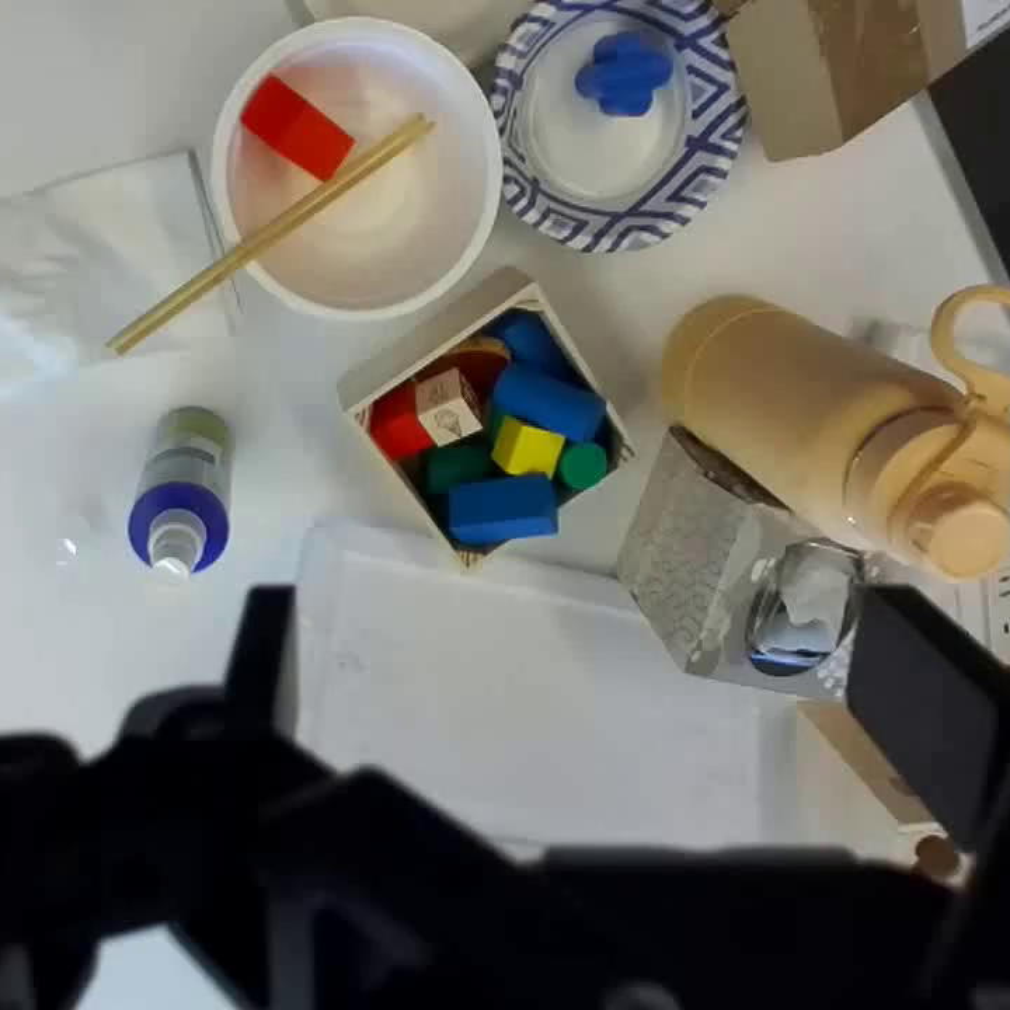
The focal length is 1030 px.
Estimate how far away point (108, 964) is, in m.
0.794
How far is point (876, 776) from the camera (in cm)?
72.8
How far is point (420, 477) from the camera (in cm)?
65.5
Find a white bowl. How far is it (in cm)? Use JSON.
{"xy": [466, 258], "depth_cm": 56.5}
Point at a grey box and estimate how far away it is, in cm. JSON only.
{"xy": [693, 560], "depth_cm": 61.8}
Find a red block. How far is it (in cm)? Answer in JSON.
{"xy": [298, 128], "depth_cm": 52.7}
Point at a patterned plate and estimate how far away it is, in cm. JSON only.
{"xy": [532, 155], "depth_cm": 59.6}
